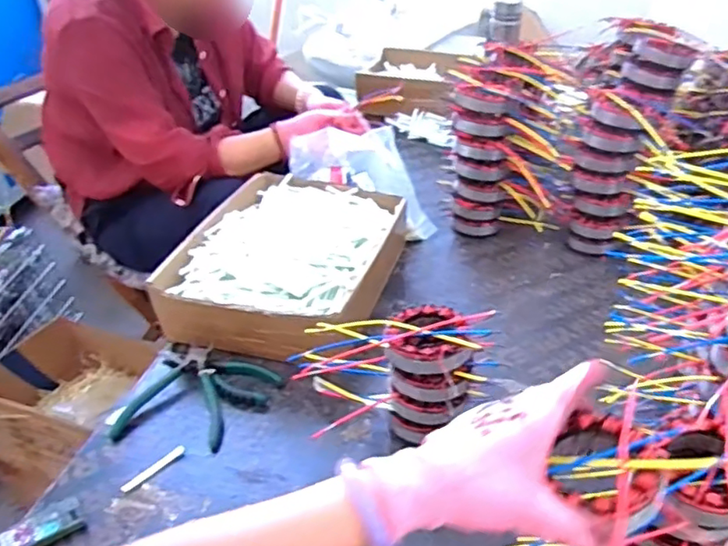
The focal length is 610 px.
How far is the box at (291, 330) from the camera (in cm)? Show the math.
Edge pixels: (149, 278), (391, 276)
Real span ~ 33.0 cm
Apparent span = sqrt((391 - 149)**2 + (278 - 276)**2) = 242 px
Distance = focal length * real span / apparent span = 610 * 33.0 / 242 = 83.2 cm
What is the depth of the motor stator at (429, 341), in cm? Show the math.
Edge pixels: (385, 349), (473, 349)
Real span ~ 8.9 cm
Apparent span = 473 - 385 = 88 px
Distance = focal length * real span / apparent span = 610 * 8.9 / 88 = 61.7 cm
